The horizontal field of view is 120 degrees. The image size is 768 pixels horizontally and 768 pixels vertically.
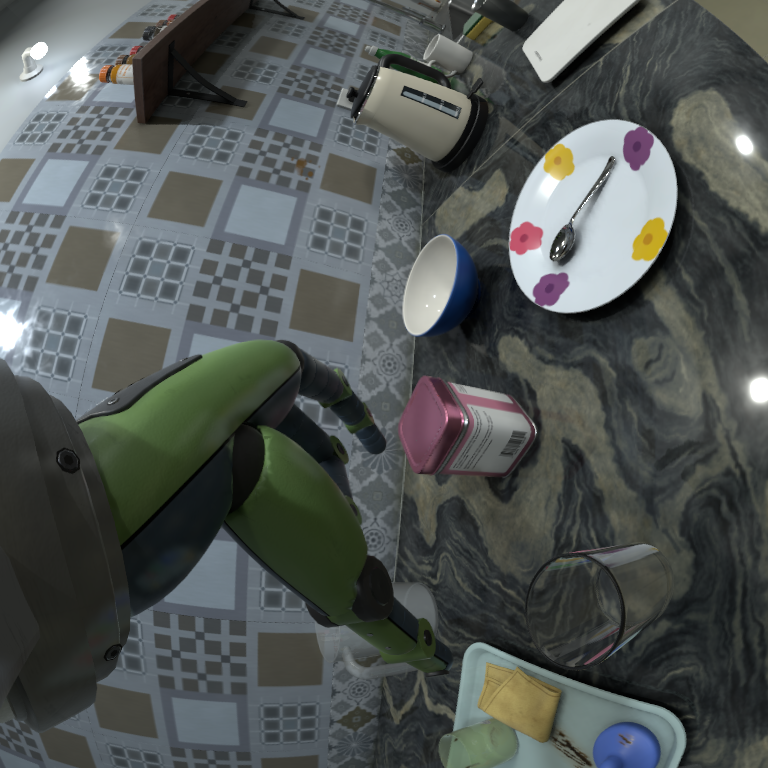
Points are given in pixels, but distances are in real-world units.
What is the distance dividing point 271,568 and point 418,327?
1.581ft

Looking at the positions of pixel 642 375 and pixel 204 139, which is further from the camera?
pixel 204 139

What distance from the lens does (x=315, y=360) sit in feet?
0.486

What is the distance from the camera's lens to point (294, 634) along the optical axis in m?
0.477

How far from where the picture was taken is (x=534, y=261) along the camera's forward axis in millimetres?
378

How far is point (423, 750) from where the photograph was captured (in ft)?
1.169

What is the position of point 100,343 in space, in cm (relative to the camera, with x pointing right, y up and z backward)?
(-42.8, 6.1, -43.7)

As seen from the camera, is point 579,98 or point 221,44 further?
point 221,44

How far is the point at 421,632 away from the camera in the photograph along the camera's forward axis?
11.2 cm

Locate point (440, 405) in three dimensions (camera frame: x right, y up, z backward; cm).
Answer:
(5.0, -1.9, -32.1)

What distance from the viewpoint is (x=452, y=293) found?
43.0cm

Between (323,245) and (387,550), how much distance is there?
539mm

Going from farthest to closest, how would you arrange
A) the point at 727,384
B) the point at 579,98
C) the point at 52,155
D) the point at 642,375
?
1. the point at 52,155
2. the point at 579,98
3. the point at 642,375
4. the point at 727,384

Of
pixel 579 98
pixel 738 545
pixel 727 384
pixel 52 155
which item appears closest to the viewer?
pixel 738 545

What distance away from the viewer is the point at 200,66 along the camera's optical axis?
1.864ft

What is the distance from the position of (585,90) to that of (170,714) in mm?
1103

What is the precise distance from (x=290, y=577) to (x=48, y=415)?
6.7cm

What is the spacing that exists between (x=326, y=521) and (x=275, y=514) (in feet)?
0.043

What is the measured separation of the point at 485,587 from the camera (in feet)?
1.206

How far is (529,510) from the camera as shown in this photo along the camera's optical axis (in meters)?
0.340

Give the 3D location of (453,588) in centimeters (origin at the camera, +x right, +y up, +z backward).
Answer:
(9.0, -26.5, -41.9)

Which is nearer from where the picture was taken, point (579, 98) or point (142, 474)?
point (142, 474)

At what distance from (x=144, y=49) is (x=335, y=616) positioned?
820 millimetres
